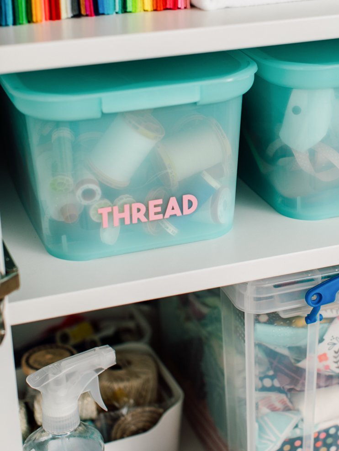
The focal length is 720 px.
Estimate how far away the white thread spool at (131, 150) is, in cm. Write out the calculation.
Endpoints: (149, 112), (100, 180)
Real size ≈ 8.4 cm
Size in pixels = sqrt((149 - 100)^2 + (180 - 112)^2) = 84 px
Distance = focal length * real size / size in pixels = 720 * 8.4 / 84 = 72.0 cm
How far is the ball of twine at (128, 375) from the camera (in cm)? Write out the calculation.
Endpoints: (128, 349), (128, 406)
Real size ≈ 7.9 cm
Size in pixels = 406 - 349 = 57 px
Distance = focal length * real size / size in pixels = 720 * 7.9 / 57 = 99.8 cm
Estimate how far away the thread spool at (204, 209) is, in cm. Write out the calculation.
Endpoints: (160, 222), (232, 221)
Real size ≈ 7.7 cm
Size in pixels = sqrt((232 - 160)^2 + (222 - 221)^2) = 72 px
Distance = focal length * real size / size in pixels = 720 * 7.7 / 72 = 77.0 cm
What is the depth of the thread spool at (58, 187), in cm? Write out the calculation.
Endpoints: (48, 151), (64, 222)
Real size ≈ 7.3 cm
Size in pixels = sqrt((64 - 48)^2 + (222 - 151)^2) = 73 px
Distance = focal length * real size / size in pixels = 720 * 7.3 / 73 = 72.0 cm
